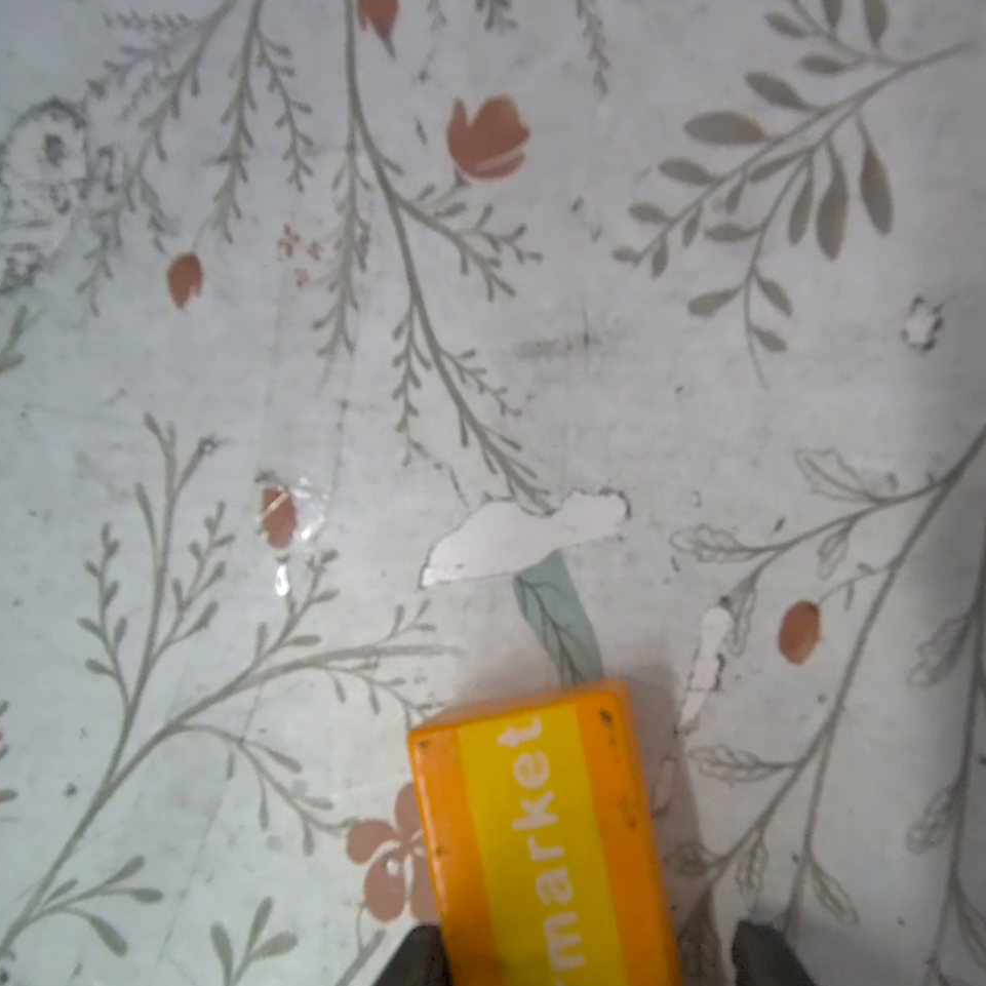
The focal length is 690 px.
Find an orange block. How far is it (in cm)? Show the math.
Position in the image: (528, 773)
Edges: (450, 965), (671, 925)
Size in the image = √((671 − 450)² + (965 − 925)²) = 225 px
True size ≈ 2.8 cm
Depth = focal length × true size ÷ size in the image = 690 × 2.8 ÷ 225 = 8.6 cm
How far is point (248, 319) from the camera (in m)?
0.10
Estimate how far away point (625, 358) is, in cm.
9.9
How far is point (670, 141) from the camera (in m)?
0.10
